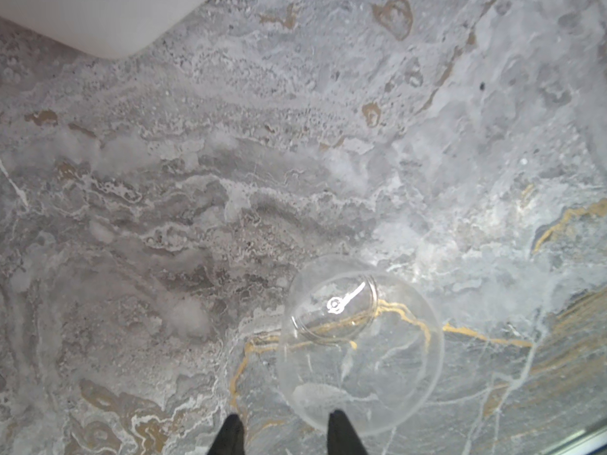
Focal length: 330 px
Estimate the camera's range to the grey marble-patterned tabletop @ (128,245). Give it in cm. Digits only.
13.4
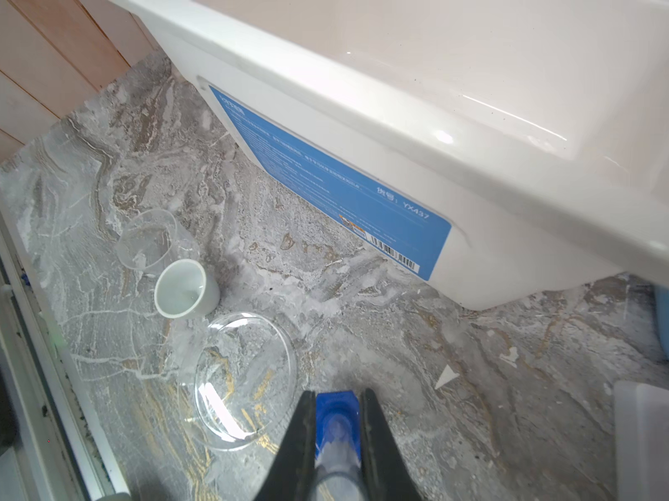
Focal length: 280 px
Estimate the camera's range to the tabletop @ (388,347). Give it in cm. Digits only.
22.0
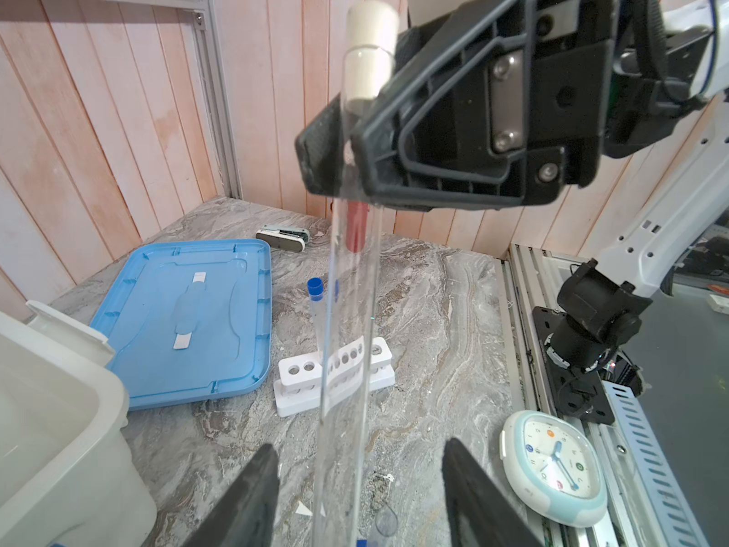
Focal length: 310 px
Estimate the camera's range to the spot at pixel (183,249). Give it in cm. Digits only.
59.0
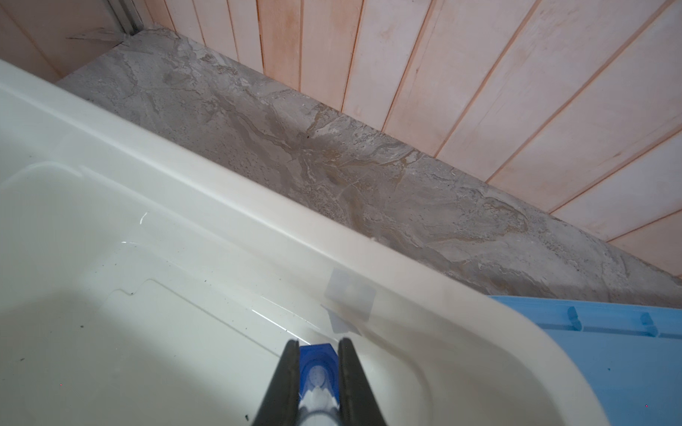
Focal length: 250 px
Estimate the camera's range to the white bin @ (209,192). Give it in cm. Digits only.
9.3
